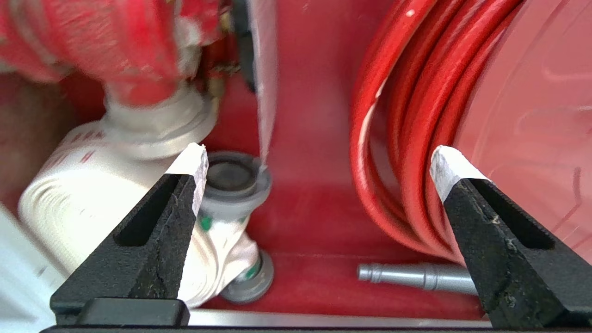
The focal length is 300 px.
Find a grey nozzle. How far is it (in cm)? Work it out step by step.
Position in the image: (416, 276)
Edges: (417, 287), (419, 264)
Size in the image = sqrt((419 - 417)^2 + (287 - 264)^2) = 23 px
Actual size: about 3.7 cm
Depth = focal length * actual size / size in the image = 300 * 3.7 / 23 = 48.3 cm
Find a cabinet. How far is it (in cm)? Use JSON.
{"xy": [315, 116], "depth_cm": 38.5}
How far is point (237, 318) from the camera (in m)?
0.448
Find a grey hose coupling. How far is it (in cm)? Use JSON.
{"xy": [233, 178], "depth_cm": 37.3}
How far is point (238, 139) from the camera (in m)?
0.405
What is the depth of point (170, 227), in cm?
8.5
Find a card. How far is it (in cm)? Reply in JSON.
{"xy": [264, 92], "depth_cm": 21.9}
